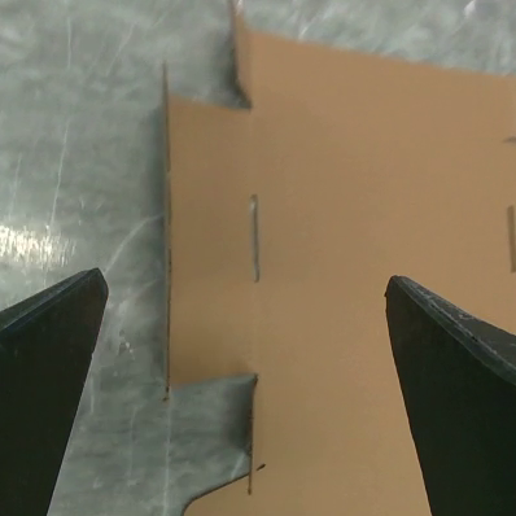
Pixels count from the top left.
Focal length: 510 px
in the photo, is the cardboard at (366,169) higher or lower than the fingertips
The cardboard at (366,169) is higher in the photo.
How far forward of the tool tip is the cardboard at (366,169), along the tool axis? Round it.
For the fingertips to be even with the cardboard at (366,169), the arm must advance 21 cm.
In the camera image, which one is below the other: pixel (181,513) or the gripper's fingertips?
Pixel (181,513) appears below the gripper's fingertips in the camera image.
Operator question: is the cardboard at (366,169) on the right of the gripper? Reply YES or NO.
YES
